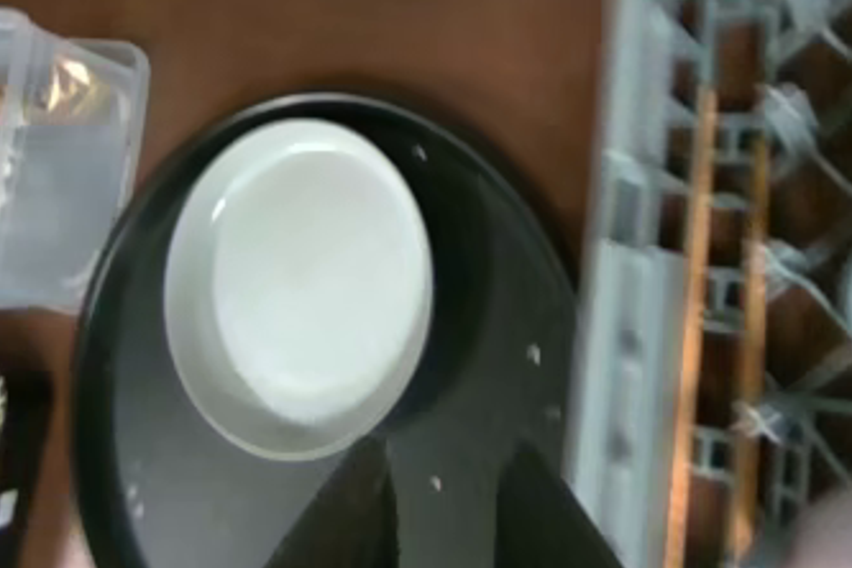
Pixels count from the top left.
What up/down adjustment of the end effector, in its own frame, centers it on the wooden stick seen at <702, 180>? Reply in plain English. The up/down offset of the wooden stick seen at <702, 180> from the tool axis, in the end effector's frame, is 8.1 cm down.
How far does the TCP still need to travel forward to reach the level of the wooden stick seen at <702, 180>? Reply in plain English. Counting only the direction the gripper points, the wooden stick seen at <702, 180> is ahead of the jaw tips by 25.5 cm.
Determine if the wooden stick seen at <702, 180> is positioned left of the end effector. No
